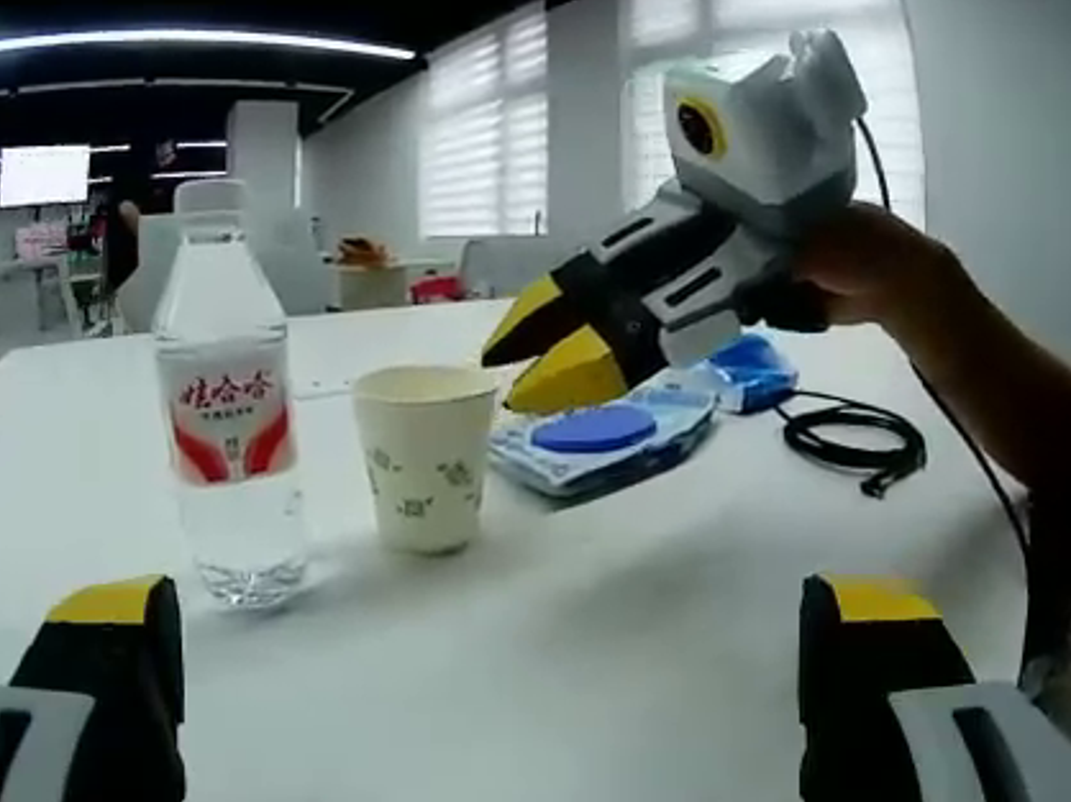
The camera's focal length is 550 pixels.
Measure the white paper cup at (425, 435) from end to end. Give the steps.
Physical size ≈ 9.5 cm
Endpoints: (425, 367), (425, 552)
Apparent size = 552 − 367 = 185 px
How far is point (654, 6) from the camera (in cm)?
258.4
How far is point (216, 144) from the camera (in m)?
5.13
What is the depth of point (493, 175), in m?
3.86
